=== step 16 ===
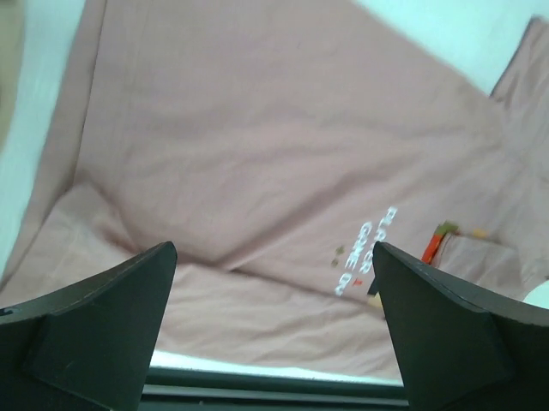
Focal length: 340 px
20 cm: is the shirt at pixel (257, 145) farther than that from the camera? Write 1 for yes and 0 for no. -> 1
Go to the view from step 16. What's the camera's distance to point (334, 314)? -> ~38.1 cm
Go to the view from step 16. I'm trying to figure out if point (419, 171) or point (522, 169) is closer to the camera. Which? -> point (419, 171)
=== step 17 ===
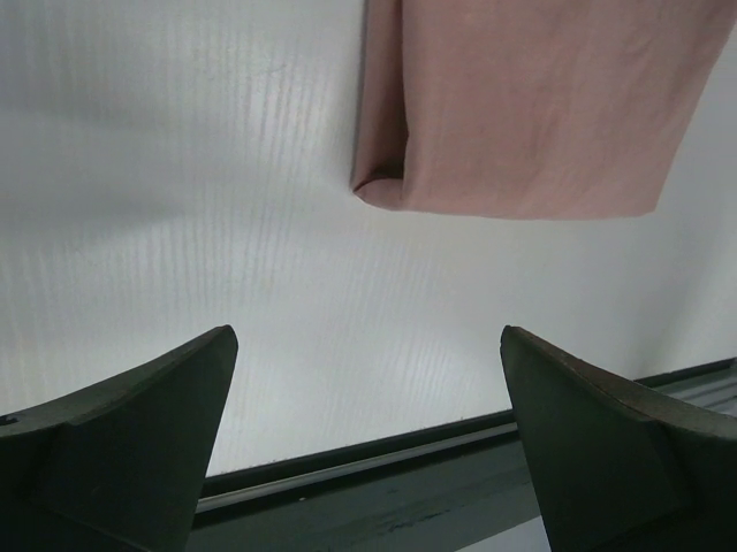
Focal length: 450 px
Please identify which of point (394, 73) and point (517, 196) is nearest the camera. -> point (394, 73)
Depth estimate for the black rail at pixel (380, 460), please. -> ~32.5 cm
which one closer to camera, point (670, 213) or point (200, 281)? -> point (200, 281)
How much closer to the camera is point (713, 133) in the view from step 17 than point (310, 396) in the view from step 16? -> 5.4 cm
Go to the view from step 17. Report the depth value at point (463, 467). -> ~37.9 cm
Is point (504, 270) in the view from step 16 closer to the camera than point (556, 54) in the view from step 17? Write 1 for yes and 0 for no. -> 0
